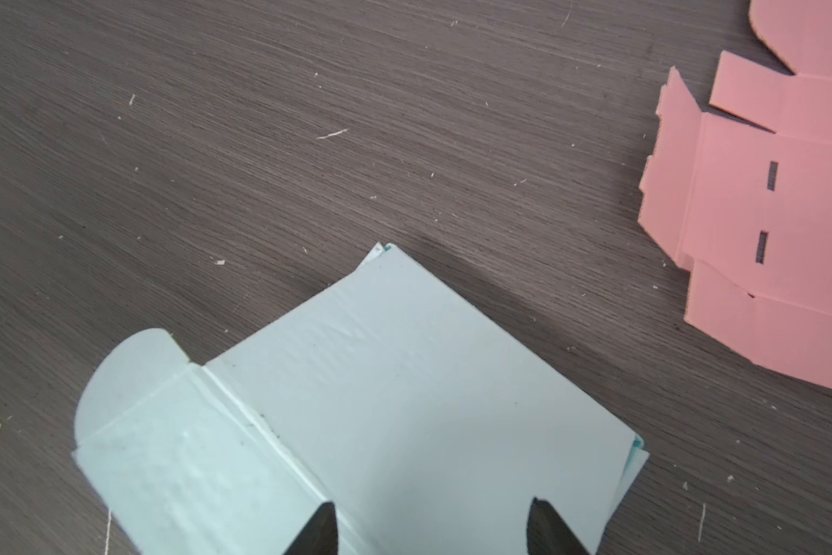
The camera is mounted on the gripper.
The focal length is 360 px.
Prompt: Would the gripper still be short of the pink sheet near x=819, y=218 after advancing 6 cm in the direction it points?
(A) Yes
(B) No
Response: A

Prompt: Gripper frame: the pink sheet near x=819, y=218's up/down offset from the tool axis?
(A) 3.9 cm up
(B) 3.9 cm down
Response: A

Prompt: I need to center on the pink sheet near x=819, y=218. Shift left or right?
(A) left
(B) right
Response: B

